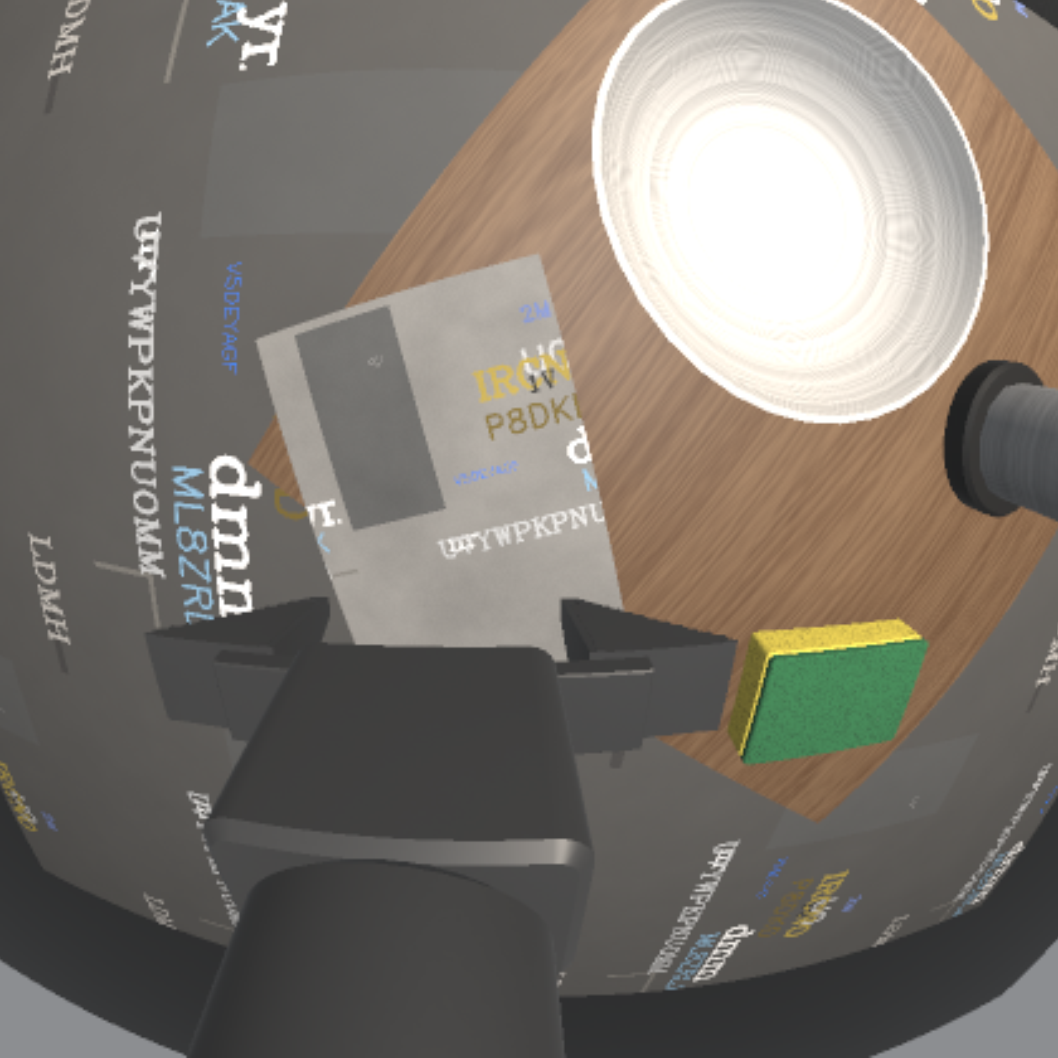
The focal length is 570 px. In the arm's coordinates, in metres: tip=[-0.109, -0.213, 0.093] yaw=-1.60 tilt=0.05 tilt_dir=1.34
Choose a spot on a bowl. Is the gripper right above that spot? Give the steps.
Bowl: pixel (789, 200)
Where the gripper would land: (467, 512)
Error right in the image ≈ 0.153 m
Error up in the image ≈ 0.148 m
Image right, in the arm's axes = (cos(yaw), sin(yaw)) = (cos(-1.60), sin(-1.60)) = (-0.029, -1.000)
Image up, in the arm's axes = (-sin(yaw), cos(yaw)) = (1.000, -0.029)
Move = error right × image right + error up × image up = 0.153 × (-0.029, -1.000) + 0.148 × (1.000, -0.029) = (0.144, -0.157) m
Target = tip + move = (-0.109, -0.213) + (0.144, -0.157) = (0.035, -0.370) m
Distance to move = √(0.144² + (-0.157)²) = 0.213 m
Lined up (within 0.02 m)? 0.213 ≥ 0.02, so no
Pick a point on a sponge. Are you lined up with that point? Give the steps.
Sponge: pixel (824, 688)
Where the gripper would land: (467, 512)
Error right in the image ≈ 0.184 m
Error up in the image ≈ -0.094 m
Image right, in the arm's axes = (cos(yaw), sin(yaw)) = (cos(-1.60), sin(-1.60)) = (-0.029, -1.000)
Image up, in the arm's axes = (-sin(yaw), cos(yaw)) = (1.000, -0.029)
Move = error right × image right + error up × image up = 0.184 × (-0.029, -1.000) + (-0.094) × (1.000, -0.029) = (-0.099, -0.181) m
Target = tip + move = (-0.109, -0.213) + (-0.099, -0.181) = (-0.208, -0.394) m
Distance to move = √((-0.099)² + (-0.181)²) = 0.206 m
Lined up (within 0.02 m)? 0.206 ≥ 0.02, so no
